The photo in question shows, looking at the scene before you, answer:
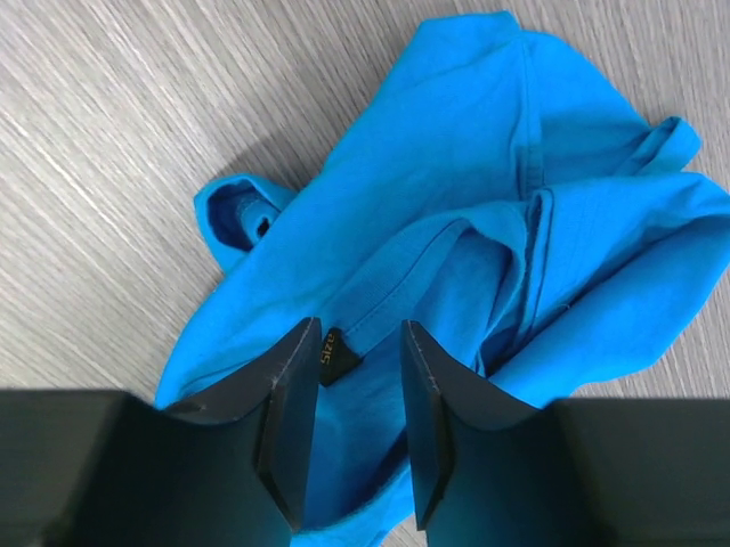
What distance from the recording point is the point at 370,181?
0.146 m

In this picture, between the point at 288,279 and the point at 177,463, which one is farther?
the point at 288,279

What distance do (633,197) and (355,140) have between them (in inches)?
4.23

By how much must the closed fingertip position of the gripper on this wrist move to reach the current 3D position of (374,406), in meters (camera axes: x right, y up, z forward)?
(0.006, -0.029, 0.009)

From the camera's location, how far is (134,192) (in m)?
0.171

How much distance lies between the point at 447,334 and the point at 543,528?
0.429 ft

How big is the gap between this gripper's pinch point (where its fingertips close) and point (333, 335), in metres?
0.015

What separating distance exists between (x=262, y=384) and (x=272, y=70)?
12.3 cm

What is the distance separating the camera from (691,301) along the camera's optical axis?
0.544 ft

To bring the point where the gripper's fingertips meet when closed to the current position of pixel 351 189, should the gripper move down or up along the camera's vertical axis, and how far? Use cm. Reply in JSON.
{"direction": "up", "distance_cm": 4.5}

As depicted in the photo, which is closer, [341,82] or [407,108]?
[407,108]

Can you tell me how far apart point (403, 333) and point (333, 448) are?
0.056 metres

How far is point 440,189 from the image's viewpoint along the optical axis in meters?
0.162

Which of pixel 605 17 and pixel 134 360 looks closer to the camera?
pixel 605 17

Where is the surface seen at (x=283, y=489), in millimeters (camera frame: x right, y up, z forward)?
(-15, -38, 78)

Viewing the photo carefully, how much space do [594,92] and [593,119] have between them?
11 mm

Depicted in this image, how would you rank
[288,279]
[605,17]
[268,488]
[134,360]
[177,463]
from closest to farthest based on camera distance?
[177,463]
[268,488]
[288,279]
[605,17]
[134,360]

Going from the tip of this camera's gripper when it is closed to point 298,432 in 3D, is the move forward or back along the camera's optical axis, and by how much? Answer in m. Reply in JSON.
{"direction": "back", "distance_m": 0.062}

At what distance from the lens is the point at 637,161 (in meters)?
0.192

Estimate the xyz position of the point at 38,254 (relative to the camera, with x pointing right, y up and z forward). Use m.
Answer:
(-0.129, 0.007, 0.173)

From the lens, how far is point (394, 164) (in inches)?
5.82

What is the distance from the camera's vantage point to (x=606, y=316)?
0.174m

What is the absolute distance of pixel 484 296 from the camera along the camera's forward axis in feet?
0.539

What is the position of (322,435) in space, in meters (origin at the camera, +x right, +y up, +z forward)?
(-0.016, -0.057, 0.156)

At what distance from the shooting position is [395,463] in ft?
0.528

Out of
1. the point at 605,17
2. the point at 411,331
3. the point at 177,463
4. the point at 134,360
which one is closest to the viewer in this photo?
the point at 177,463

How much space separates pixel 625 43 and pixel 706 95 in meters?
0.052
